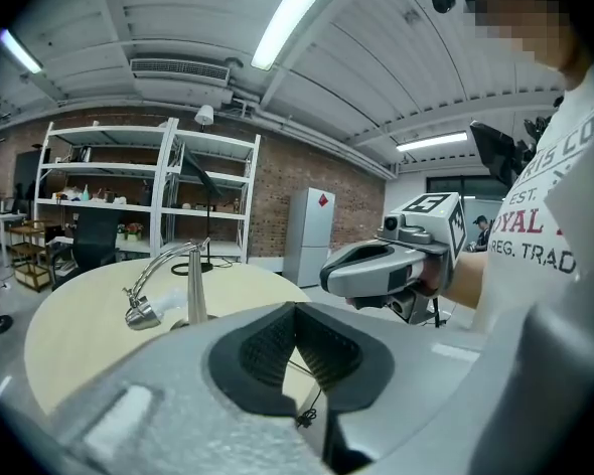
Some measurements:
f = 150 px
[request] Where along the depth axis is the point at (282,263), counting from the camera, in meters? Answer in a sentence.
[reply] The camera is 2.6 m from the point at (282,263).
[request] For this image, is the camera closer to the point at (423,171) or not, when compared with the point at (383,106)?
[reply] no
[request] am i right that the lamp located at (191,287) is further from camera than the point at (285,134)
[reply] no
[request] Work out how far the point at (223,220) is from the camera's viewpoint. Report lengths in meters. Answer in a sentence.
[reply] That's 2.0 m.
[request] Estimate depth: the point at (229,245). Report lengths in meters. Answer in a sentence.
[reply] The point at (229,245) sits about 1.9 m away.
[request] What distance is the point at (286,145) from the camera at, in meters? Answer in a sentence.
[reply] I'd say 2.3 m.
